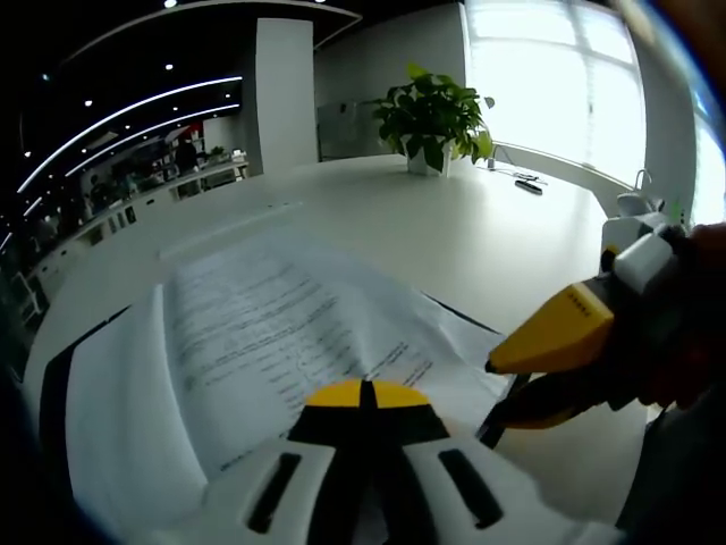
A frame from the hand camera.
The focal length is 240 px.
How far off is the point at column 288, row 103 from whoever took this picture?
=> Around 2.125 metres.
Taking the printed page at column 273, row 329 as the reference, how far behind it is the point at column 479, row 125 in depth?
=> Roughly 0.410 metres farther from the camera.
How far back is the point at column 286, row 110 relative to the potted plant at column 431, row 114, as seen by the camera?
=> Roughly 1.621 metres farther from the camera.
Which is the more distant of the point at column 496, row 93 and the point at column 336, row 189?
=> The point at column 496, row 93 is further away.
The point at column 327, row 455 — depth?
=> Depth: 0.052 metres.
Less than 0.9 metres between the lens and the point at column 447, row 78? Write 1 for yes and 0 for no.
=> 1
